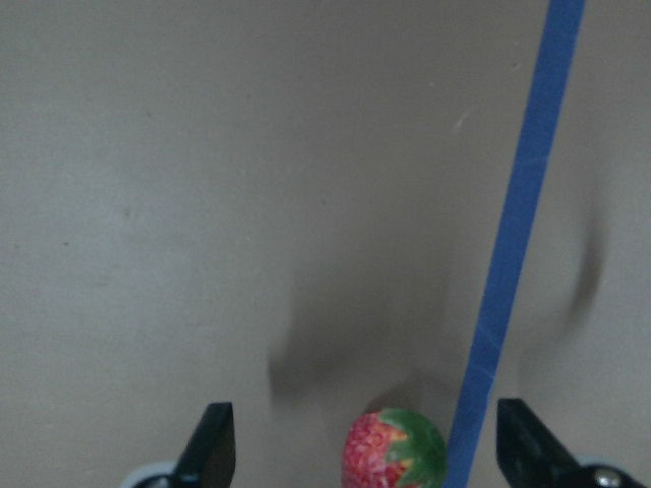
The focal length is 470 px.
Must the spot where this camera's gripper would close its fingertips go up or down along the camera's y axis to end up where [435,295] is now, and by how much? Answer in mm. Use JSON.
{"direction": "up", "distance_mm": 42}

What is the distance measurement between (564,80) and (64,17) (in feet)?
0.48

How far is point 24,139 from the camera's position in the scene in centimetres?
14.7

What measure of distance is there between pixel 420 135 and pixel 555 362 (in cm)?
8.7

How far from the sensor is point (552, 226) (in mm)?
145

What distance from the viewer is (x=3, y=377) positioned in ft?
0.55

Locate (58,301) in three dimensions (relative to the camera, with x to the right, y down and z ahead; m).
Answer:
(-0.090, 0.019, 0.159)

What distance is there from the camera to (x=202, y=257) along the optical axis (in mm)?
153

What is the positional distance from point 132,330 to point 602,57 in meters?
0.17

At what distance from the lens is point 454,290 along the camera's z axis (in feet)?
0.50

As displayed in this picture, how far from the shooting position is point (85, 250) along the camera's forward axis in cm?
15.4

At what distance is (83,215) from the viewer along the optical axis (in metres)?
0.15

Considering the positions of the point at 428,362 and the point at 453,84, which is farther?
the point at 428,362

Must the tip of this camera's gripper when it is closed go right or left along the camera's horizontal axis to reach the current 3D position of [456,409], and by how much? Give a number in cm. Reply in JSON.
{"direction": "right", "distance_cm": 3.2}

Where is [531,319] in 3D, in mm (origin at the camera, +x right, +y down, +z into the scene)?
(66, 24, 152)

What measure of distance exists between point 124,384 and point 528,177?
0.493 feet

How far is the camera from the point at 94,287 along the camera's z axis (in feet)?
0.52

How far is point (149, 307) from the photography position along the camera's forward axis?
0.16 metres

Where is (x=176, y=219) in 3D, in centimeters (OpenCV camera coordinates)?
(-4.8, -0.8, 15.0)

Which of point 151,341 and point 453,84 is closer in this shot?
point 453,84

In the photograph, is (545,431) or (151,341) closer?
(545,431)

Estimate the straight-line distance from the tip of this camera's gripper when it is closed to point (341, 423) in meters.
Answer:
0.009

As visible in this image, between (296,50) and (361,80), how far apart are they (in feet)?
0.07

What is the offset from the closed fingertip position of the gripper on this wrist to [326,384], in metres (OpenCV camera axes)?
(-0.013, -0.010, 0.001)

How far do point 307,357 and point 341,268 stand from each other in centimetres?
3.3
